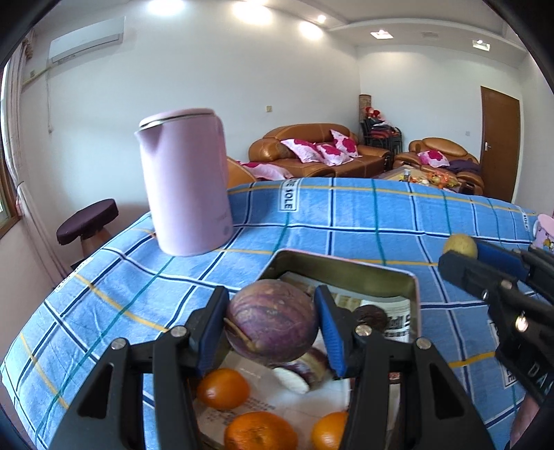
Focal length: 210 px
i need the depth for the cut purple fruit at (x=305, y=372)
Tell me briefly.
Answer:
That's 12.3 cm.
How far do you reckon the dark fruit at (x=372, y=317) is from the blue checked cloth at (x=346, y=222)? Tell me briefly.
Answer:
They're about 21.2 cm apart.
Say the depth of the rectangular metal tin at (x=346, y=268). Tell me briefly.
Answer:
It's roughly 20.5 cm from the lens.
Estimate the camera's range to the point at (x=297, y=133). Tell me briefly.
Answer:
Around 243.1 cm.
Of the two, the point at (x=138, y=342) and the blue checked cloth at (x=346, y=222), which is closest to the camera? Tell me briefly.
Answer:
Should be the point at (x=138, y=342).
